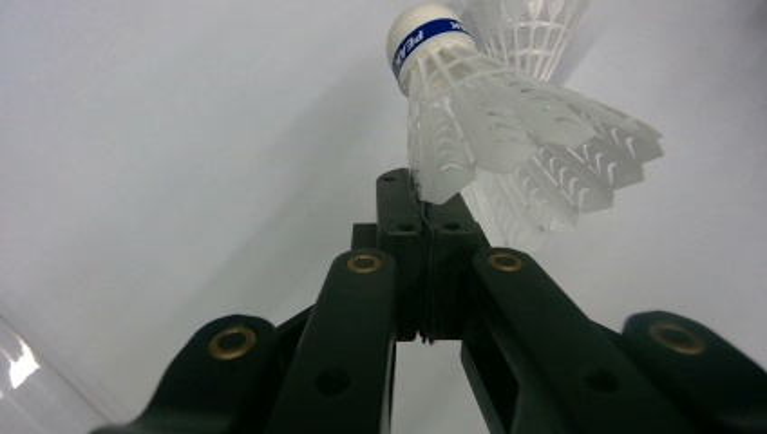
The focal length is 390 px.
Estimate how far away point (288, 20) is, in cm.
20.5
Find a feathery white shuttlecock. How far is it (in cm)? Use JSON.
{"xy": [518, 141], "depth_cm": 9.1}
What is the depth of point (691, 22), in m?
0.23
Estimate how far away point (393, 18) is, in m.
0.21
